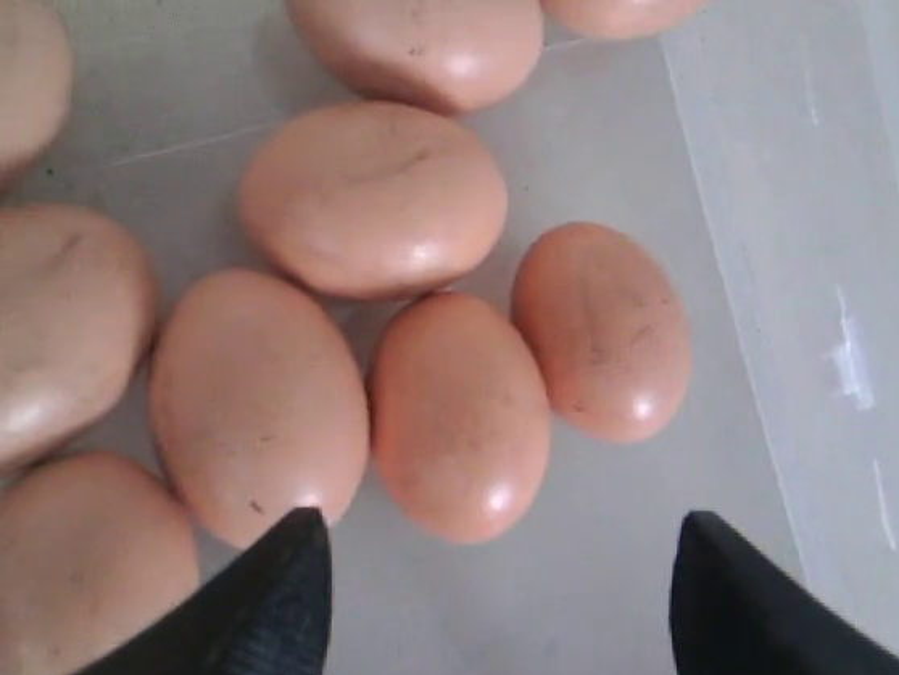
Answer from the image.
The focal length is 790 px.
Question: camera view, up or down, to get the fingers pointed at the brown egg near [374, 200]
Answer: up

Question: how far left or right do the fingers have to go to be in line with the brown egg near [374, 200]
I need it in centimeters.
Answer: left by 2.8

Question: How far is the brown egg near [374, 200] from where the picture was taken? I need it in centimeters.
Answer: 16.7

